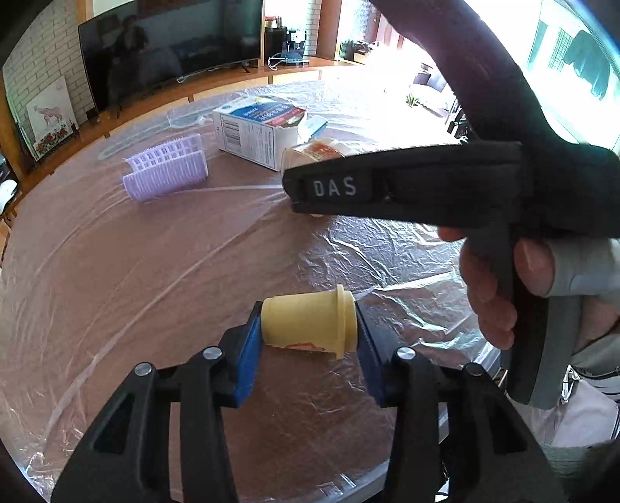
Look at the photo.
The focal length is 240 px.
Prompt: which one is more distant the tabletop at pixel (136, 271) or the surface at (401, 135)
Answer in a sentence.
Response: Comparing the tabletop at pixel (136, 271) with the surface at (401, 135), the object at greater depth is the surface at (401, 135).

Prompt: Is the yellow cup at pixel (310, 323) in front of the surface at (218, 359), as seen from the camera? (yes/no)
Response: No

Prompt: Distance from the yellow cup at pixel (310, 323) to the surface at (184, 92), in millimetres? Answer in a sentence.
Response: A string stretched from the surface at (184, 92) to the yellow cup at pixel (310, 323) would measure 1587 millimetres.

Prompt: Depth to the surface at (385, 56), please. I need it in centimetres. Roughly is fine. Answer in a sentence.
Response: From the lens, the surface at (385, 56) is about 162 centimetres away.

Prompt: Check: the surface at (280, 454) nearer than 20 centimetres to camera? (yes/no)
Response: Yes

